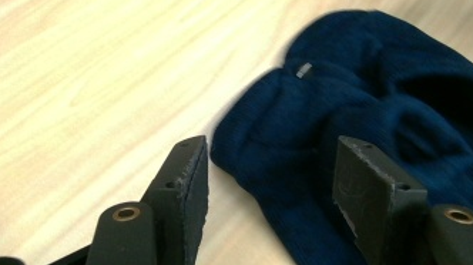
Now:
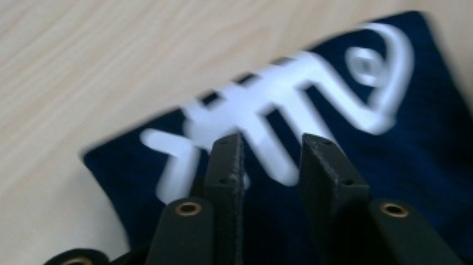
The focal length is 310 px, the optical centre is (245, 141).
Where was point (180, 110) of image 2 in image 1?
moved
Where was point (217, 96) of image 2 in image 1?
moved
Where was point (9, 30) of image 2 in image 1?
[224, 66]
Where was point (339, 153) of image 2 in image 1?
on the gripper
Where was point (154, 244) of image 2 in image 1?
on the gripper
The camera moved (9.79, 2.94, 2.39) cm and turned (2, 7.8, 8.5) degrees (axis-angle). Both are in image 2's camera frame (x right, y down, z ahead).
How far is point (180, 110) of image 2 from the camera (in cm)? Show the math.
In image 1: it moved, so can't triangulate
Depth ≈ 14.7 cm
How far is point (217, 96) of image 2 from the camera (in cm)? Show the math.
In image 1: it moved, so can't triangulate
Depth ≈ 14.9 cm
